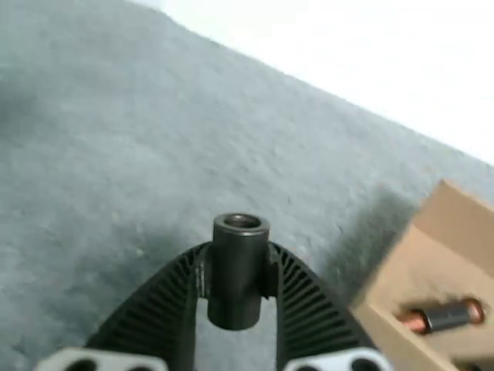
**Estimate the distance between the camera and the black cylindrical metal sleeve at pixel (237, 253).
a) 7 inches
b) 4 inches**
b

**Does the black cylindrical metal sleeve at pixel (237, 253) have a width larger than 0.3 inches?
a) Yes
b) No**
a

